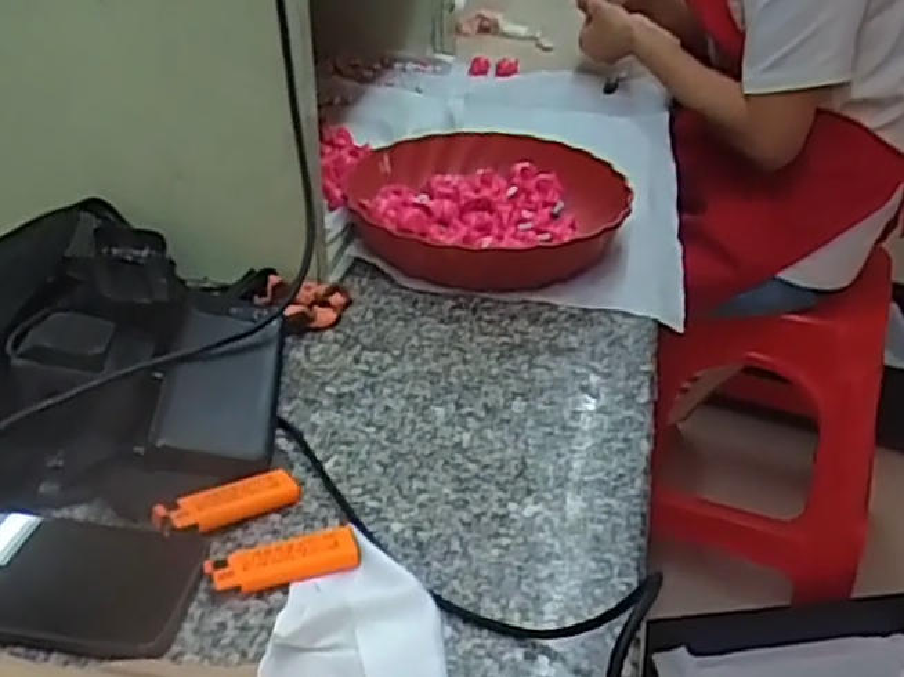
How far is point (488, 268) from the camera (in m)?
0.84
